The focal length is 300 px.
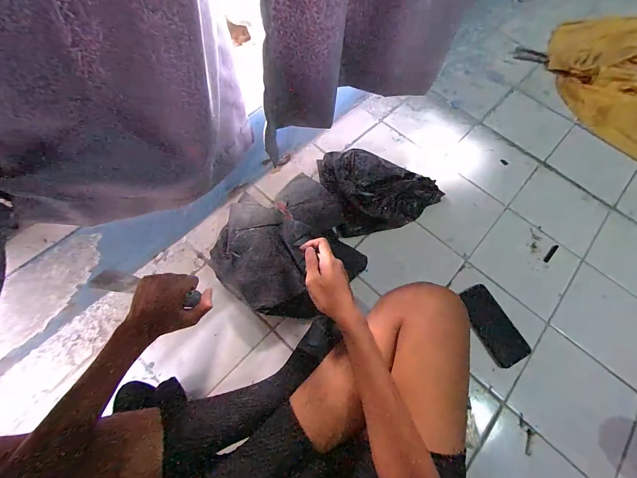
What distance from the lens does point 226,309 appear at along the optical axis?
1.980ft

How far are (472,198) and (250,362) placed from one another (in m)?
0.64

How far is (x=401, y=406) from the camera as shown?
403 mm

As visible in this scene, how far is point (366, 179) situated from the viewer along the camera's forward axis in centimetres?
70.8

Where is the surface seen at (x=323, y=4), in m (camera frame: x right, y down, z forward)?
(0.007, -0.318, 0.413)

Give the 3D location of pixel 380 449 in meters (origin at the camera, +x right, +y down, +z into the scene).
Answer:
(0.079, 0.269, 0.389)

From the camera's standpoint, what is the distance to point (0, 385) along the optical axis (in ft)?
1.78

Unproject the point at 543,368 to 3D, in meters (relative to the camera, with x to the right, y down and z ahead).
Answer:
(0.444, 0.255, 0.601)

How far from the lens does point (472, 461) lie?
0.53 m

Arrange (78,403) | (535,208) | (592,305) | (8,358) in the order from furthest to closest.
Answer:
(535,208)
(592,305)
(8,358)
(78,403)

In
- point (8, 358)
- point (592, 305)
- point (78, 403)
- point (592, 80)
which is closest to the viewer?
point (78, 403)

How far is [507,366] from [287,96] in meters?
0.65

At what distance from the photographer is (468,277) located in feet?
2.24

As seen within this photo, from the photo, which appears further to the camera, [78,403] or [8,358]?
[8,358]

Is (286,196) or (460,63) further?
(460,63)

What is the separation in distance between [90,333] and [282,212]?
44.0 centimetres

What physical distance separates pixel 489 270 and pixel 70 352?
0.87 meters

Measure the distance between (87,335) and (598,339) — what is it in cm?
103.1

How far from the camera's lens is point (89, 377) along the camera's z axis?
1.287ft

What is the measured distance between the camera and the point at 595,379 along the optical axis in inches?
23.87

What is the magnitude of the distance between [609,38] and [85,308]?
5.594ft

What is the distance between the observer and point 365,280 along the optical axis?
2.142ft

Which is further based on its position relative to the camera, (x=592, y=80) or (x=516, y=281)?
(x=592, y=80)
